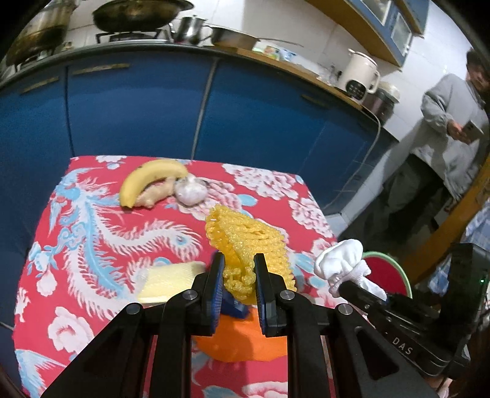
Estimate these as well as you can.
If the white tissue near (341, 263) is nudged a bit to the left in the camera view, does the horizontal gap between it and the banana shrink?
yes
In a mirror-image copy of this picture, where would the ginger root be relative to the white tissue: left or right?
right
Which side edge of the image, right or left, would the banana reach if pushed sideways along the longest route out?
right
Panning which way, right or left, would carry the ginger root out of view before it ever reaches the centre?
right
